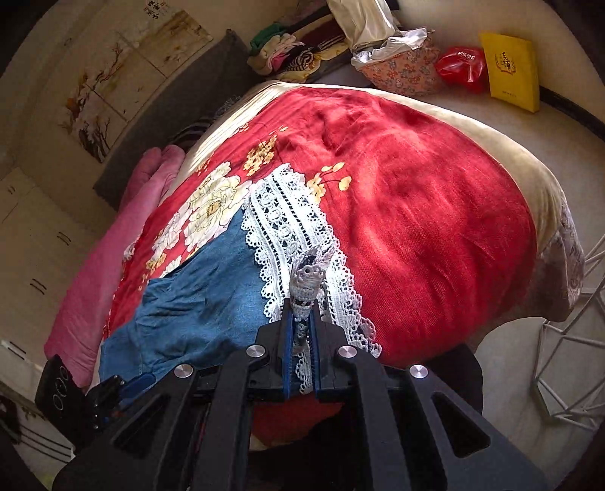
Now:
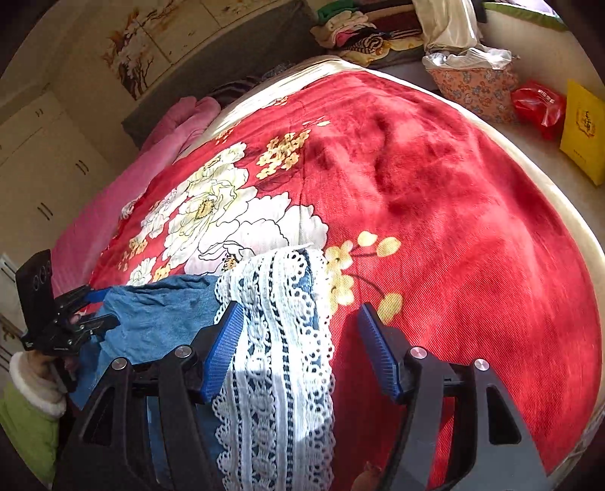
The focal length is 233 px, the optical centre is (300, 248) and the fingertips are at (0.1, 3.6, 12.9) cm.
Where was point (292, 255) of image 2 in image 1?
[285, 172]
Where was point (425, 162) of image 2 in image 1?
[348, 125]
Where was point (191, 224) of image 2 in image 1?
[206, 220]
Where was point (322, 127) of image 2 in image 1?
[283, 131]
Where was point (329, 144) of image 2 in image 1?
[291, 137]
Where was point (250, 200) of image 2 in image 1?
[248, 186]
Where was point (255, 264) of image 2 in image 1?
[264, 185]
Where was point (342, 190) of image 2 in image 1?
[306, 155]
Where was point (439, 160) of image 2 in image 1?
[356, 121]
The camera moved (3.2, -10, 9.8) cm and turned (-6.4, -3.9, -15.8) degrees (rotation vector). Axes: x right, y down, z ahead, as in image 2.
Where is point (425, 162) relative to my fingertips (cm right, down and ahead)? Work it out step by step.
Match in image 1: (348, 125)
Lens distortion: too large to triangulate
Depth ≈ 15.1 cm
Right of the camera ≈ 9.6 cm
Down from the camera ≈ -6.6 cm
From the fingertips = (right, down, depth) - fingertips = (9.6, -6.6, 15.1) - (0.1, 3.6, 12.9) = (9.5, -10.2, 2.2) cm
Is that point where the fingertips would close? no
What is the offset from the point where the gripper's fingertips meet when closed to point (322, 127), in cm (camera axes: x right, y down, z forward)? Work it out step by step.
Match in image 1: (283, 131)
Lens distortion: too large to triangulate
Depth ≈ 25.8 cm
Right of the camera ≈ 2.7 cm
Down from the camera ≈ -15.0 cm
From the fingertips = (right, down, depth) - fingertips = (2.7, -15.0, 25.8) - (0.1, 3.6, 12.9) = (2.6, -18.6, 12.9) cm
Is that point where the fingertips would close? no
